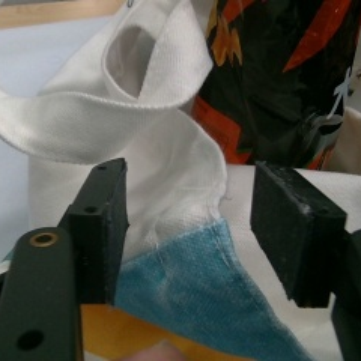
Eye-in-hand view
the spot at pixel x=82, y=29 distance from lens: 37 cm
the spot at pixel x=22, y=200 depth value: 20 cm
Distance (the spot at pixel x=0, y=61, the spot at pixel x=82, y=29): 11 cm
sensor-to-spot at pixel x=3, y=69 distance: 28 cm
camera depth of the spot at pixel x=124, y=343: 16 cm
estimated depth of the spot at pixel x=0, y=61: 29 cm
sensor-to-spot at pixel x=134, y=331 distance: 17 cm
